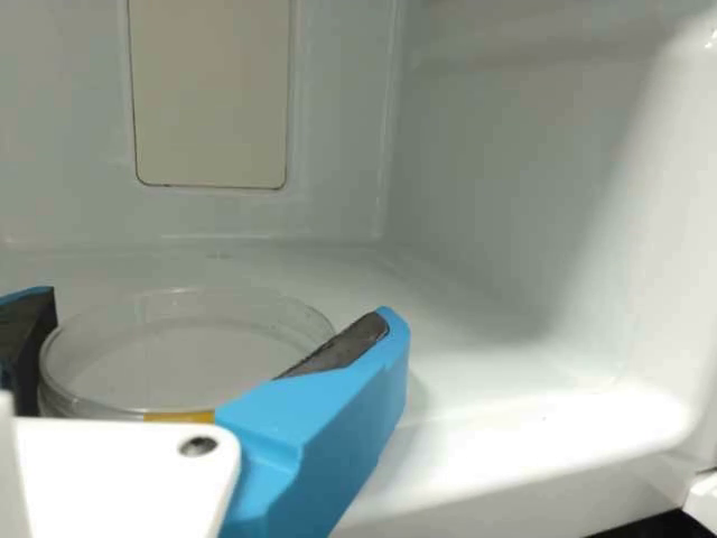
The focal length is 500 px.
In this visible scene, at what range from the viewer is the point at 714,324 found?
0.149m

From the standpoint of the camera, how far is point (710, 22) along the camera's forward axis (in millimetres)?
149

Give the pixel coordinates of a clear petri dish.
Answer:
(179,353)
